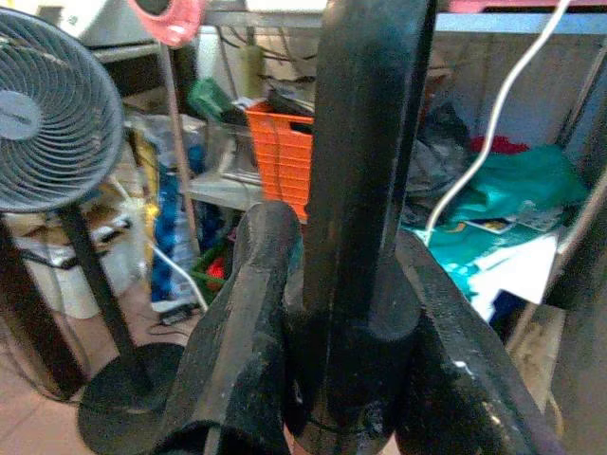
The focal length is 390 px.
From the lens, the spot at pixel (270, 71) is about forty inches away.
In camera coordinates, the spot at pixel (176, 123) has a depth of thirty-two inches.
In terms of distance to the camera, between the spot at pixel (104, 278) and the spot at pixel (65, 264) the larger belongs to the spot at pixel (65, 264).
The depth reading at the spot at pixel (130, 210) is forty-five inches.
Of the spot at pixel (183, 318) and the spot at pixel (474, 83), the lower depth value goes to the spot at pixel (474, 83).
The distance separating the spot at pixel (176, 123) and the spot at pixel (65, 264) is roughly twenty-one inches.
